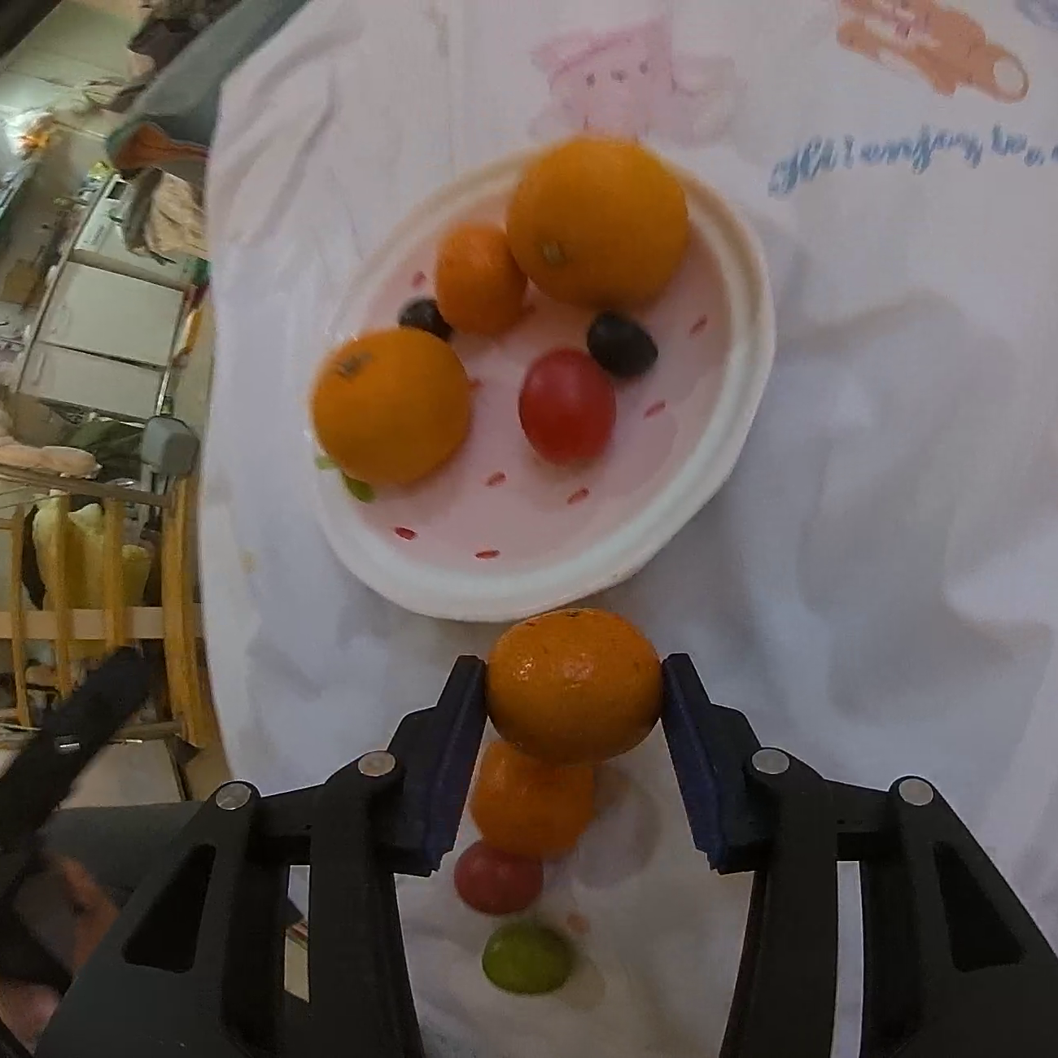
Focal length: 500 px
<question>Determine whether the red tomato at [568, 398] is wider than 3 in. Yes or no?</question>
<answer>No.</answer>
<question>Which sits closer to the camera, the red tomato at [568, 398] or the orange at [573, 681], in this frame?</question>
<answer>The orange.</answer>
